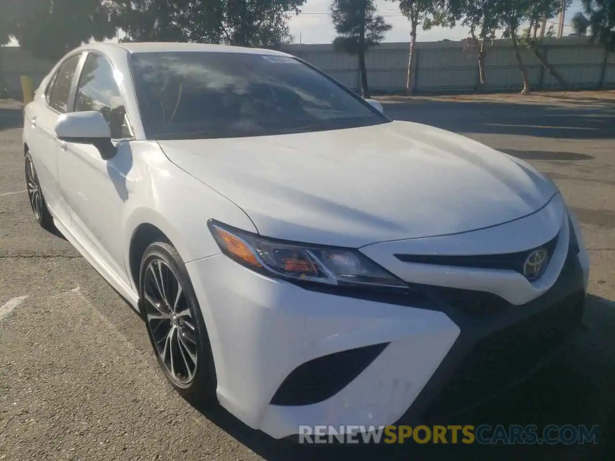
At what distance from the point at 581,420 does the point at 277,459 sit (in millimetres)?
1324

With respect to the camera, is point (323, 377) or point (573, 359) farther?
point (573, 359)

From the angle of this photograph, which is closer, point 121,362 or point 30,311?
point 121,362

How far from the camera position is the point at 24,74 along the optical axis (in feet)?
93.6

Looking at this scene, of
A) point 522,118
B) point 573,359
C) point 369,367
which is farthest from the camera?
point 522,118

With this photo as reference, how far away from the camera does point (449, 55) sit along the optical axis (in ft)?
96.1

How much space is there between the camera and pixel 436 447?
7.41 feet

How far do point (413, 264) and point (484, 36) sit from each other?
26.8 m

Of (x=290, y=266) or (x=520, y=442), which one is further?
(x=520, y=442)

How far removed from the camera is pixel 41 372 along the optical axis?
282 centimetres

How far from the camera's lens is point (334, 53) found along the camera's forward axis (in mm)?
29125

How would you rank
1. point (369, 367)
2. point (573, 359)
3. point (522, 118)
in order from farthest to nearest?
point (522, 118), point (573, 359), point (369, 367)

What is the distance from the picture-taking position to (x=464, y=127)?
13219 millimetres

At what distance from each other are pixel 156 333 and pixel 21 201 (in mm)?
4188

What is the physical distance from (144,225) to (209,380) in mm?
757

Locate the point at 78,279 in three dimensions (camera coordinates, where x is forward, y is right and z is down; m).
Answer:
(3.97, -1.64, 0.35)

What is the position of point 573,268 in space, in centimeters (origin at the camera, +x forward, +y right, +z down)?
(229, 110, 16)

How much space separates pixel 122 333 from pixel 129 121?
121cm

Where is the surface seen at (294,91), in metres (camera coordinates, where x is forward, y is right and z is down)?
(3.53, -0.08, -0.88)

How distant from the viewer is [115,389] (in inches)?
105

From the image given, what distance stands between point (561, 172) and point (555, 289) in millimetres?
5933

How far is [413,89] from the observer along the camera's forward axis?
29.2m

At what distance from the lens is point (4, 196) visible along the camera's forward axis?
20.6 feet
